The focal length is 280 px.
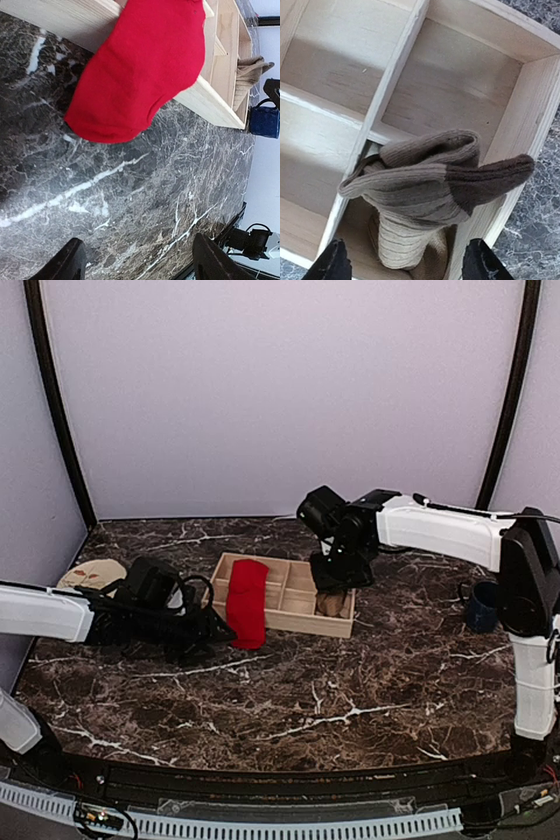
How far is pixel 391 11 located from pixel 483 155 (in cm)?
10.9

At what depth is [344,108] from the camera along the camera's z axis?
0.15 m

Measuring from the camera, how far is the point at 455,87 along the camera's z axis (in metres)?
0.17

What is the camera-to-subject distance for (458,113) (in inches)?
6.75

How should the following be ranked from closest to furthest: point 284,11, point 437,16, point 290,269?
point 284,11, point 437,16, point 290,269

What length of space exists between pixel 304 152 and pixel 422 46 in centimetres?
10.1

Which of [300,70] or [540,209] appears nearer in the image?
[300,70]

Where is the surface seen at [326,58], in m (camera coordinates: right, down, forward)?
(-0.058, -0.051, 0.160)

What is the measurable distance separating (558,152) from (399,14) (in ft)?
0.47

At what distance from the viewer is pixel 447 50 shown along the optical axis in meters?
0.17

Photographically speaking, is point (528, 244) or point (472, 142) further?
point (528, 244)

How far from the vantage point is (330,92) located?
0.16m

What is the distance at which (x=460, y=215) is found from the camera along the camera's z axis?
109 millimetres

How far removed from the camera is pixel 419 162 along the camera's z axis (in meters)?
0.10

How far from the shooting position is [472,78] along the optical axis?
0.555 feet

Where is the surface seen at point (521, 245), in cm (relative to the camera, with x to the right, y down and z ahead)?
(7.8, 8.0, 19.3)

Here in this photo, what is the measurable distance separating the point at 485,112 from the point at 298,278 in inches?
7.37

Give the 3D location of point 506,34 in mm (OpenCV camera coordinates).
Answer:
(46, -55, 134)

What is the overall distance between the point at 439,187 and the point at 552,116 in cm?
6.8

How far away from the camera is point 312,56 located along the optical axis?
6.28 inches

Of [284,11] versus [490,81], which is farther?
[490,81]

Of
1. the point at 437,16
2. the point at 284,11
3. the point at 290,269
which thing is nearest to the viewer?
the point at 284,11
